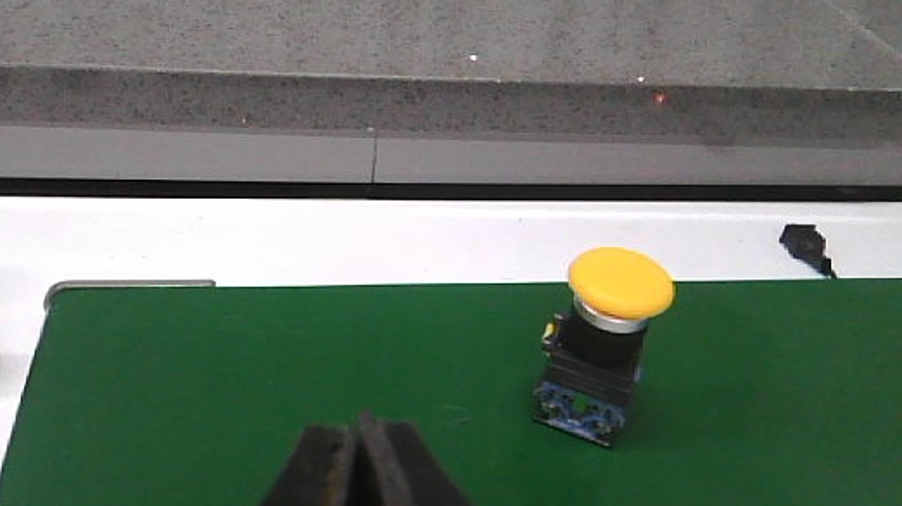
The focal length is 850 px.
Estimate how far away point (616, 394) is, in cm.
33.7
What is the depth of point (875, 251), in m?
0.598
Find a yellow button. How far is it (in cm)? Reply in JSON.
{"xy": [622, 284], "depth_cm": 32.5}
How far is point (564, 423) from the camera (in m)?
0.352
